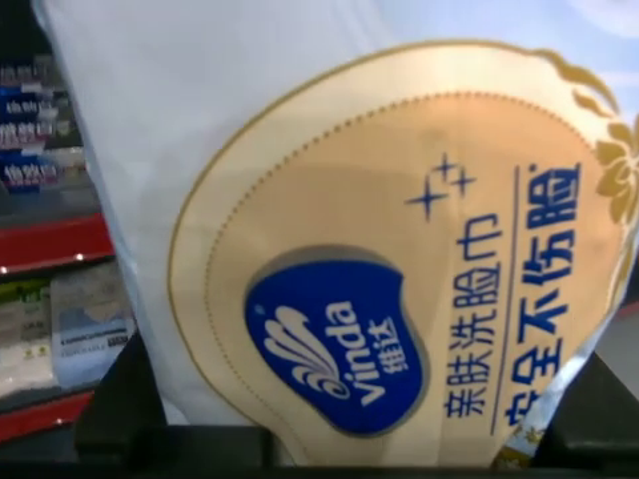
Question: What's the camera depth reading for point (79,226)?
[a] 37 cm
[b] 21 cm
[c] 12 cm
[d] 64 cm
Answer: a

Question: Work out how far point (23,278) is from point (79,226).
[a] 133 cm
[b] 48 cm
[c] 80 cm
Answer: b

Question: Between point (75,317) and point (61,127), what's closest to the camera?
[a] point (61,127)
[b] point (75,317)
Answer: a

